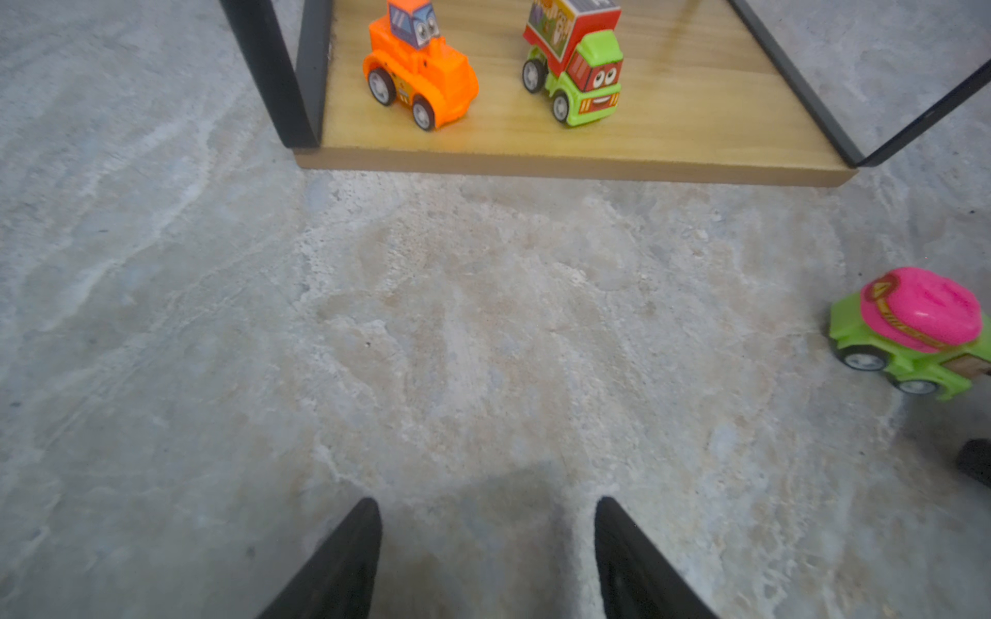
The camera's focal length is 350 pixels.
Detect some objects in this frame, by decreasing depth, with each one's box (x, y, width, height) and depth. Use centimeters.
1. wooden shelf: [296, 0, 560, 186]; 19.6 cm
2. green red toy truck: [522, 0, 102, 126]; 15.0 cm
3. orange toy car: [363, 0, 115, 131]; 13.8 cm
4. black plastic part: [220, 0, 111, 148]; 11.8 cm

